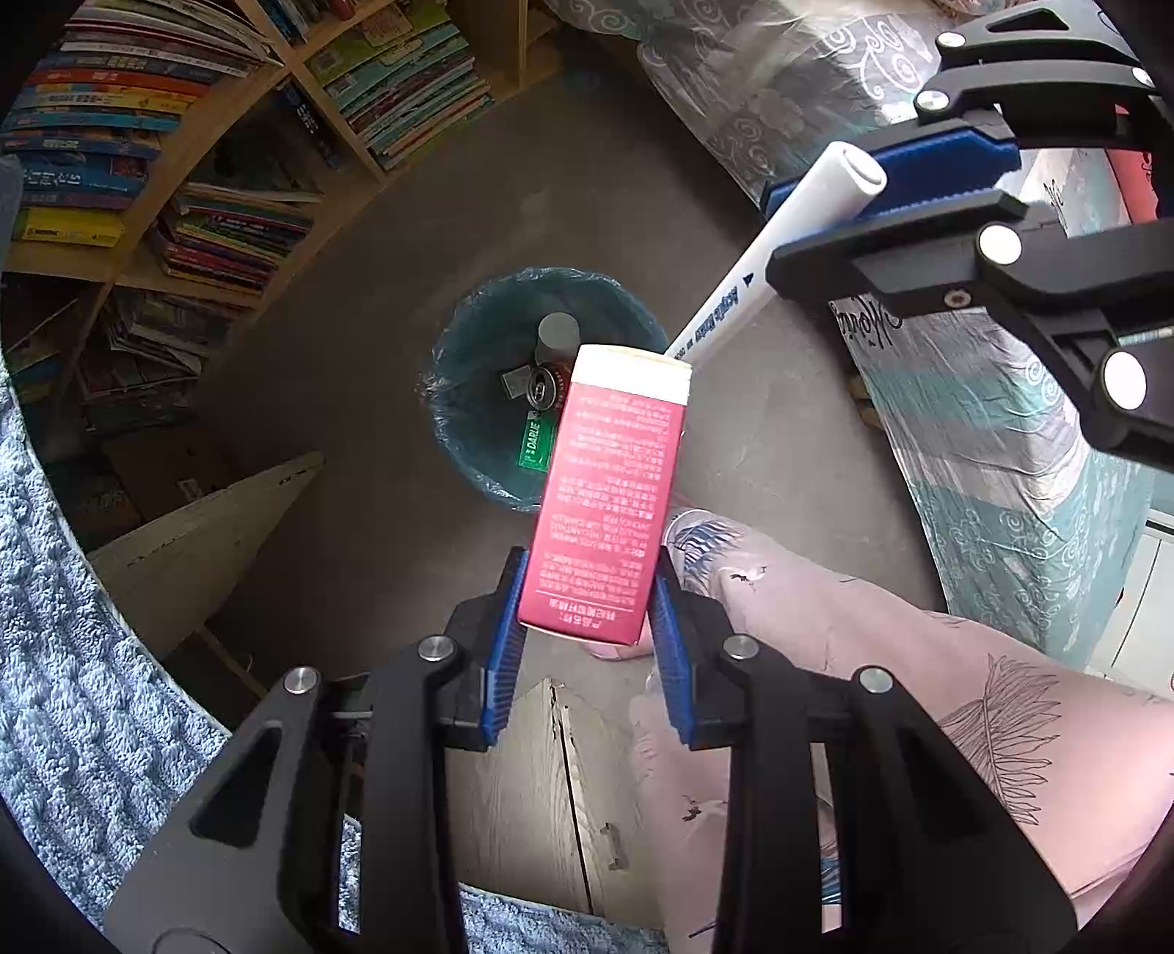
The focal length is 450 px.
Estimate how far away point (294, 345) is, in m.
0.611
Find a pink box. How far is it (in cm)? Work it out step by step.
Location: (605, 505)
Endpoints: (575, 637), (637, 349)
Apparent size = √((637 − 575)² + (637 − 349)²) = 295 px
Physical size ≈ 6.7 cm
Distance = focal length × physical size ÷ apparent size = 450 × 6.7 ÷ 295 = 10.2 cm
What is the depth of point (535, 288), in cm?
43.1
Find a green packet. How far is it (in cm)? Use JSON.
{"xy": [540, 428], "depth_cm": 58.1}
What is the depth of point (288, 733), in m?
0.050
